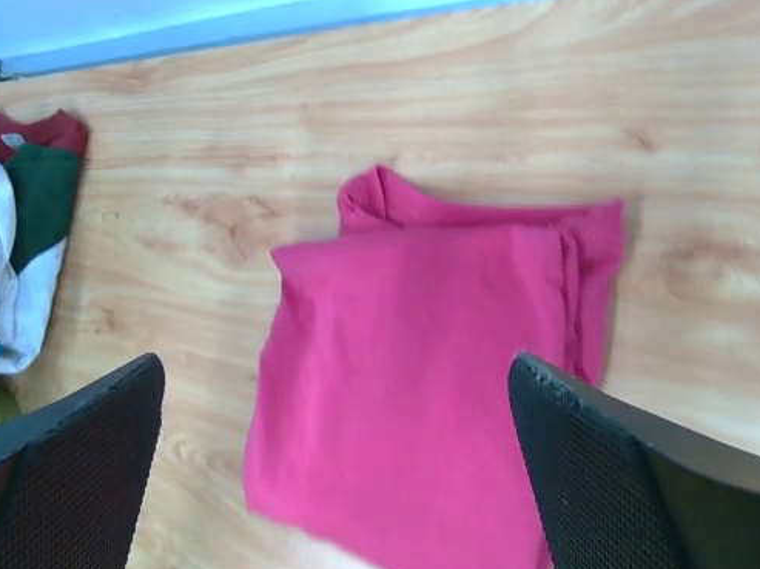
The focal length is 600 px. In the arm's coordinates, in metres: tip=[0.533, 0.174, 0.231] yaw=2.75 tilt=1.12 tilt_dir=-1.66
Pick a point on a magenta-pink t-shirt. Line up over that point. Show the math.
Magenta-pink t-shirt: pixel (384, 451)
Going straight down, the gripper lands at: (547, 383)
Error right in the image ≈ -0.082 m
Error up in the image ≈ -0.037 m
Image right, in the arm's axes = (cos(yaw), sin(yaw)) = (cos(2.75), sin(2.75)) = (-0.924, 0.382)
Image up, in the arm's axes = (-sin(yaw), cos(yaw)) = (-0.382, -0.924)
Move = error right · image right + error up · image up = -0.082 · (-0.924, 0.382) + (-0.037) · (-0.382, -0.924) = (0.090, 0.003) m
New position = tip + move = (0.533, 0.174) + (0.090, 0.003) = (0.623, 0.177) m
Length of the move = √(0.090² + 0.003²) = 0.090 m
Lined up before moving (within 0.02 m)? 0.090 ≥ 0.02, so no
